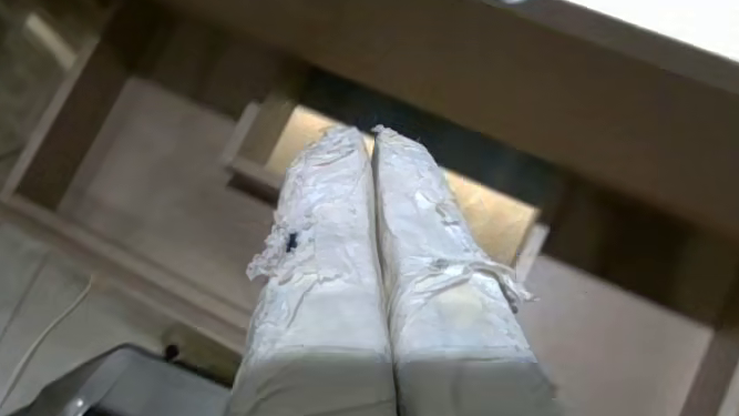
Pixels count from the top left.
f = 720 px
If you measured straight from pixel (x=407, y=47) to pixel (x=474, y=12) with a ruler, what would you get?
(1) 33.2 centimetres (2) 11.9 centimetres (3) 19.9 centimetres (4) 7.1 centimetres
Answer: (2)
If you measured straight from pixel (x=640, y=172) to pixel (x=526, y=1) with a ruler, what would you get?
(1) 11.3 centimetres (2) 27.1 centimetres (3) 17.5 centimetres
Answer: (2)
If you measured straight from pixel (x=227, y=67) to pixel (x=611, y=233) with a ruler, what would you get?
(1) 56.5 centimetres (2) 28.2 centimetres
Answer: (1)
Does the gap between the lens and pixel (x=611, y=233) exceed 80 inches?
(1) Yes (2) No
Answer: (2)
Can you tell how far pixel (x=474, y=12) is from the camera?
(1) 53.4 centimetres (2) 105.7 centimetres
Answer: (1)
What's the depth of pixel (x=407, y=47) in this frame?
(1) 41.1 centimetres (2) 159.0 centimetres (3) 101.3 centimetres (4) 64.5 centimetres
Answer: (4)
